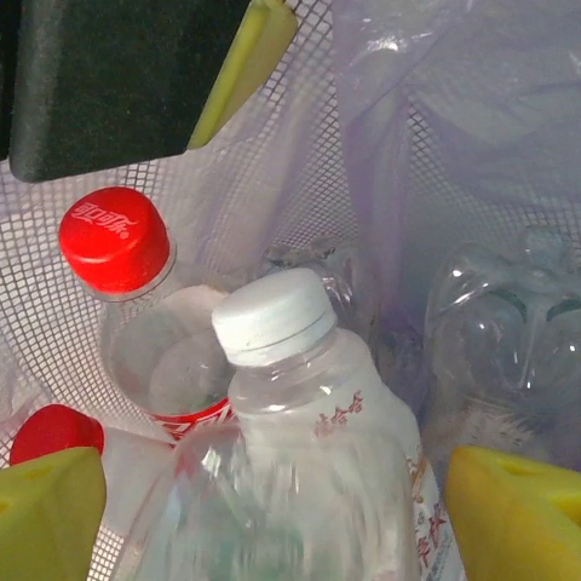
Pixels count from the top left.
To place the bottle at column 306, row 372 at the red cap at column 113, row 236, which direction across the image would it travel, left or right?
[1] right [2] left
2
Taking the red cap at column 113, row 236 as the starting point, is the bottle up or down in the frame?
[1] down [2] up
1
